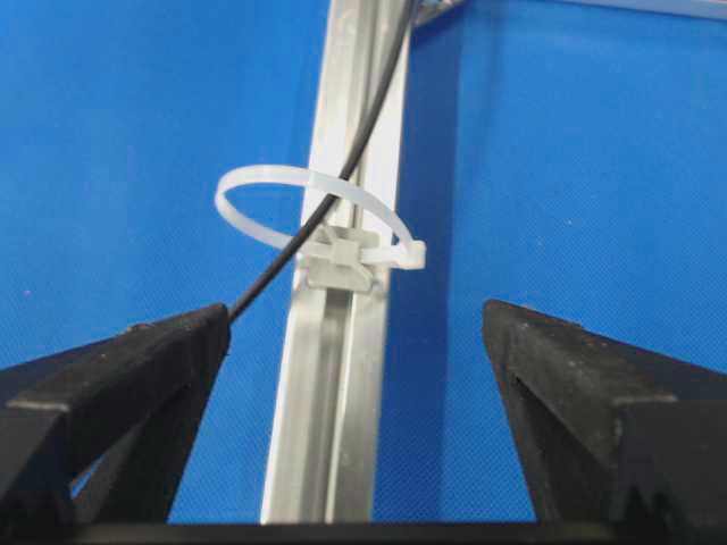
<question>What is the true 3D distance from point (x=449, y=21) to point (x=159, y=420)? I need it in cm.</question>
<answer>Approximately 23.0 cm.</answer>
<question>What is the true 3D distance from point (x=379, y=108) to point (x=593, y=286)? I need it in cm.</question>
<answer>Approximately 9.6 cm.</answer>
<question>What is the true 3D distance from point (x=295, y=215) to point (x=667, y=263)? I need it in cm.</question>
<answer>Approximately 13.3 cm.</answer>
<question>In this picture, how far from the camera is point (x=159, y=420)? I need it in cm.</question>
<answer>I'd say 12.8 cm.</answer>
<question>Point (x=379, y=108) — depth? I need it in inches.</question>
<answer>Around 9.9 in.</answer>
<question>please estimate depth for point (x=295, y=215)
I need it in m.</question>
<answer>Approximately 0.264 m.</answer>
